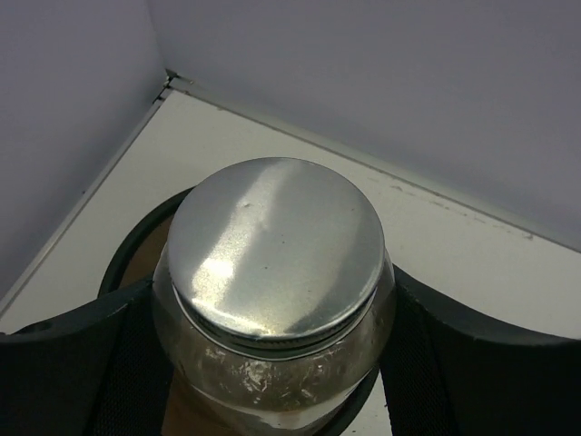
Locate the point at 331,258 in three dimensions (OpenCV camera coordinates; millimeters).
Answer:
(9, 9, 89)

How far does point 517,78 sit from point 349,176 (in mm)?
262

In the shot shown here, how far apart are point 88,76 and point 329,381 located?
537 millimetres

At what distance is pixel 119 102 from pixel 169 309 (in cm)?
55.9

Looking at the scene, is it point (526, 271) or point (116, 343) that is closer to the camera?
point (116, 343)

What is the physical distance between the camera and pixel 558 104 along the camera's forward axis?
0.418 m

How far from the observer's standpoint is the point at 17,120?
0.400 meters

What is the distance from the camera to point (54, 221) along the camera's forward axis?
501mm

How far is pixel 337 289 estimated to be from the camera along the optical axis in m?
0.085

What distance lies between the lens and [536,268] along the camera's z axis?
553mm

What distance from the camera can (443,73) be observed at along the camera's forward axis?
0.440 meters

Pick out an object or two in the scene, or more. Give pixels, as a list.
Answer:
- clear plastic bottle (272, 245)

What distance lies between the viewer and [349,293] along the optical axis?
0.084 m

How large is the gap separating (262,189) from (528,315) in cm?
56.6

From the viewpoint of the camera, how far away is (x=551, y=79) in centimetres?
39.7

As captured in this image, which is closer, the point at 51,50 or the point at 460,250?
the point at 51,50

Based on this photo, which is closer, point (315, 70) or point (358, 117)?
point (315, 70)

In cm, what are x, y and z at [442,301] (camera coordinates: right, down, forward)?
(3.9, 2.2, 9.5)
